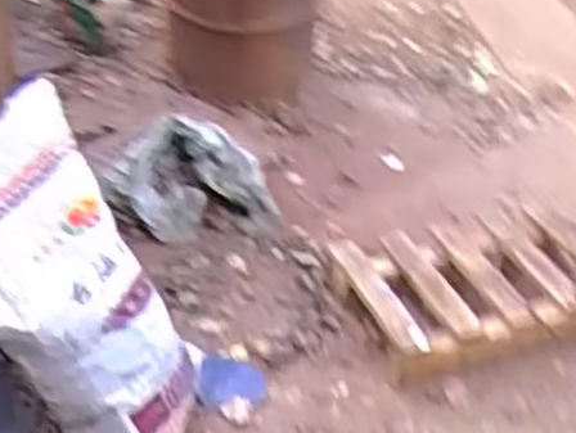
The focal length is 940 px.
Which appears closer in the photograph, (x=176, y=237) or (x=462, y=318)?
(x=462, y=318)

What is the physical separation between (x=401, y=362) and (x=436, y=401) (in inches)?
5.06

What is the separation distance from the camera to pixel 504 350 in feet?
7.028

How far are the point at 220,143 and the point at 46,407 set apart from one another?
972 mm

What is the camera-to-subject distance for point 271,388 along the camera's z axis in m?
2.075

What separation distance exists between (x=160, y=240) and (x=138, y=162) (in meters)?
0.235

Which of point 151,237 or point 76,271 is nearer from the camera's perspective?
point 76,271

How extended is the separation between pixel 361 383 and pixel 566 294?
0.543 m

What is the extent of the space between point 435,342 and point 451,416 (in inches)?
7.75

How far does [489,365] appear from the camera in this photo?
212.5 centimetres

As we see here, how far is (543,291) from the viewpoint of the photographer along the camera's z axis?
2.287 metres

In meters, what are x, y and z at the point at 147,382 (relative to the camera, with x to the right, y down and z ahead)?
(-0.270, 0.319, 1.797)

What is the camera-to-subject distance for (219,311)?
7.365 ft

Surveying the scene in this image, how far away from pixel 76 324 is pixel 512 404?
96.2cm

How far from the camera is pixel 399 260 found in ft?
7.605

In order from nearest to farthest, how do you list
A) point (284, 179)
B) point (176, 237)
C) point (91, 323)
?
point (91, 323) → point (176, 237) → point (284, 179)

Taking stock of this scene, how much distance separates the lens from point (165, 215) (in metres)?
2.480

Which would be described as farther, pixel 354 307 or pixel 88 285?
pixel 354 307

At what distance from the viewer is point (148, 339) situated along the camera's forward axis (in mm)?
1826

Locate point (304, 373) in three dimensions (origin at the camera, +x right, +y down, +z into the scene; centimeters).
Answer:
(3.6, 35.4, 211.2)

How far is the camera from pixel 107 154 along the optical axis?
2.683 metres

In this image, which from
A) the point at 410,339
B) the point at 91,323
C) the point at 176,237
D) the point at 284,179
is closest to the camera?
the point at 91,323

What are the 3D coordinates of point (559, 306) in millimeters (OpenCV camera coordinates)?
(645, 214, 2232)
